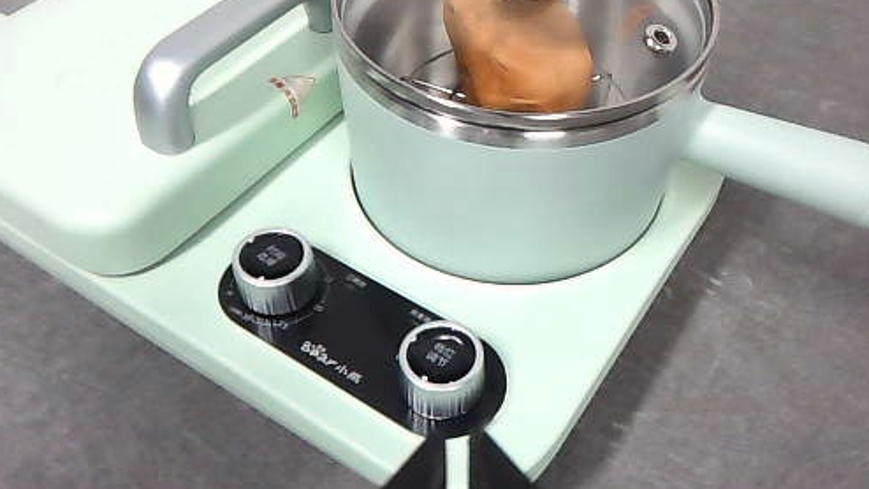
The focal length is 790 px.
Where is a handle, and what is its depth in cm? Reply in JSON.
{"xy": [792, 162], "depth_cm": 31.5}
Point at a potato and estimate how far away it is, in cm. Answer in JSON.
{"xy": [518, 44], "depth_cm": 32.7}
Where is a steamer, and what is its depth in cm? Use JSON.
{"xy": [493, 192], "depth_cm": 30.6}
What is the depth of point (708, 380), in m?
0.385
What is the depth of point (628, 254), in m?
0.363
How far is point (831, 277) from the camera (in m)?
0.428
